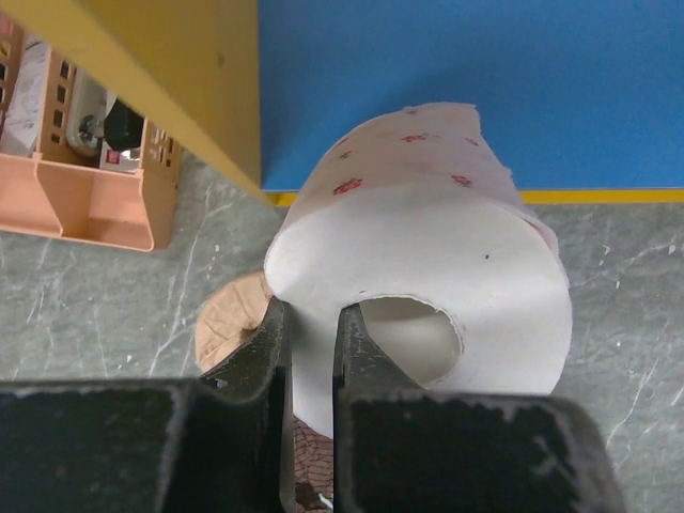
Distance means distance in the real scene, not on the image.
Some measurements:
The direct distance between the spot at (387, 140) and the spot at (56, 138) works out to 335 millimeters.
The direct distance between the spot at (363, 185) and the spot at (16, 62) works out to 441 millimeters.
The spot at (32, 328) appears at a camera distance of 419 millimeters.
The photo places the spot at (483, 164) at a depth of 136 millimeters.
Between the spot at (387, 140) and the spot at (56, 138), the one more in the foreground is the spot at (387, 140).
